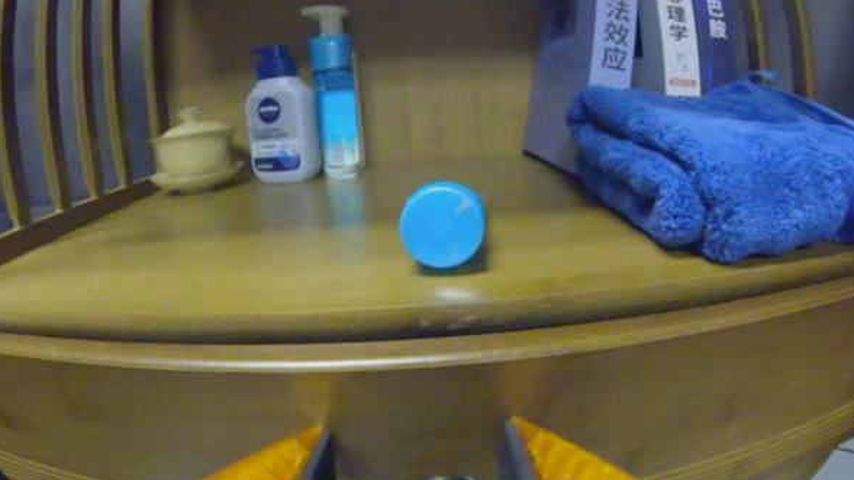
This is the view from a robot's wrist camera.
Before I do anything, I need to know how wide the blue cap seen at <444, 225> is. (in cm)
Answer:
3.1 centimetres.
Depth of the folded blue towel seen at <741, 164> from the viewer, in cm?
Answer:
14.7 centimetres.
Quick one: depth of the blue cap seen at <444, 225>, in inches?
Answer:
6.7 inches.
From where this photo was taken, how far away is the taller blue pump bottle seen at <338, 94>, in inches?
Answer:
15.3 inches.
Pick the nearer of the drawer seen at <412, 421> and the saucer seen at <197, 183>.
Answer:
The drawer.
